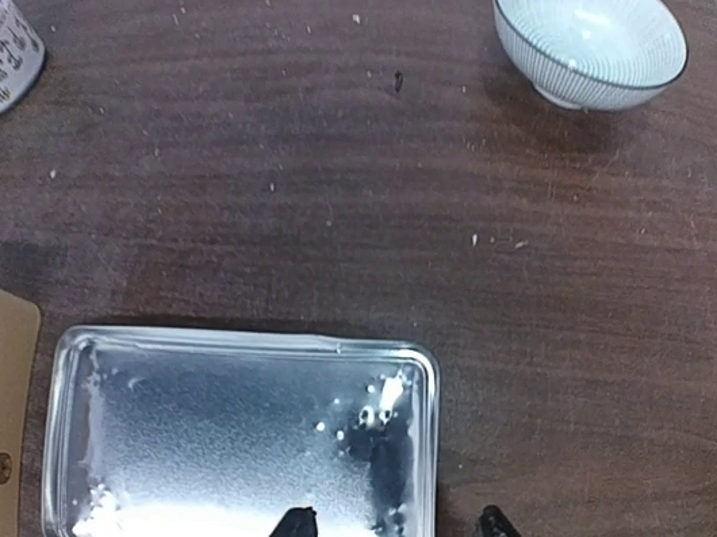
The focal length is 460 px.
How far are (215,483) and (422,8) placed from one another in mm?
309

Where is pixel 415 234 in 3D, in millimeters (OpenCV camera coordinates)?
(28, -16, 222)

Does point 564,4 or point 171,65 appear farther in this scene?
point 171,65

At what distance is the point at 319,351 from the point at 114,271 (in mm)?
124

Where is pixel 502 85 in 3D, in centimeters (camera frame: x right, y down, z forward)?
(8.5, -11.0, 25.0)

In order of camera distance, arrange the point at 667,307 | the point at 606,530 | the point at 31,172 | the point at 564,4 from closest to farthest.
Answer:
1. the point at 606,530
2. the point at 667,307
3. the point at 564,4
4. the point at 31,172

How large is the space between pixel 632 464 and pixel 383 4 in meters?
0.32

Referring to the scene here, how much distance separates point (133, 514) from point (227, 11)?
32.4cm

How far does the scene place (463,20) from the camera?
0.891 feet

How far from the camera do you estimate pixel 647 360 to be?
7.58 inches

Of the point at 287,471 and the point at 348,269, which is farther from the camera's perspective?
the point at 348,269

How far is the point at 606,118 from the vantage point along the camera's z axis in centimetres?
24.0

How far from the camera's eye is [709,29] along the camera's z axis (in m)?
0.27

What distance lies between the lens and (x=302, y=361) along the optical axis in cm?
20.5

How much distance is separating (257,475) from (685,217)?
0.27 meters

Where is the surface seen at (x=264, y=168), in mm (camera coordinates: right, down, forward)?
(-51, -54, 241)

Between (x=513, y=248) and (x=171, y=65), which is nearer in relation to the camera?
(x=513, y=248)

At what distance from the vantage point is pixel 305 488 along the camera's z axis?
18.6 centimetres

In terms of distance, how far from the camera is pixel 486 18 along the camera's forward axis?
0.892ft

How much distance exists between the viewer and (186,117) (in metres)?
0.26

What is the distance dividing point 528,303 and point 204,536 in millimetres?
189

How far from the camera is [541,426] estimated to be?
18.8 centimetres

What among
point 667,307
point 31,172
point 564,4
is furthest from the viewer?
point 31,172
